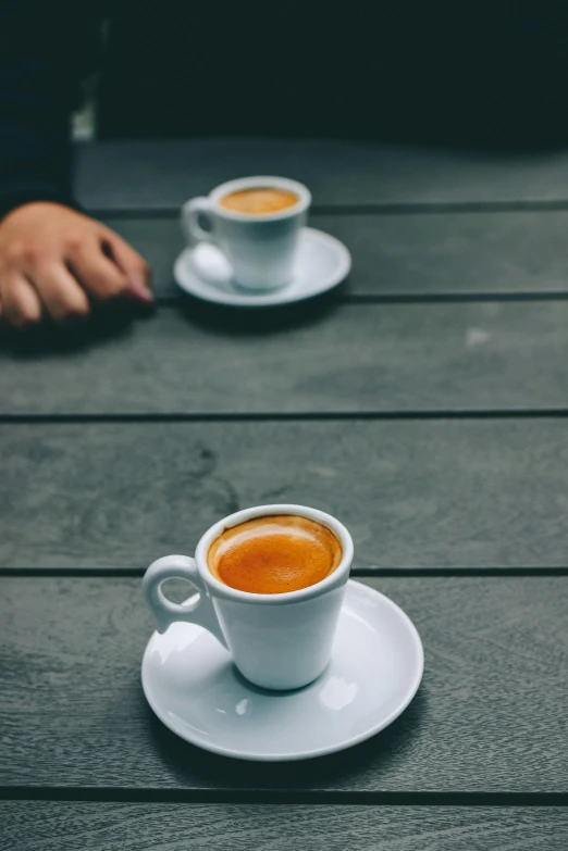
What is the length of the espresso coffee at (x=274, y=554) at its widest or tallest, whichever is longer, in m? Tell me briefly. About 0.057 metres, I think.
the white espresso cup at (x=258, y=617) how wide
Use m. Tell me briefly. Something like 0.071 metres.
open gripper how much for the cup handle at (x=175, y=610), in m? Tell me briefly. Close to 0.026 metres.
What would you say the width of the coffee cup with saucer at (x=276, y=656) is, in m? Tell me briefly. roughly 0.113 metres
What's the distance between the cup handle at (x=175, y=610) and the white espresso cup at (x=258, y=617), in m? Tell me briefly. Approximately 0.048 metres.
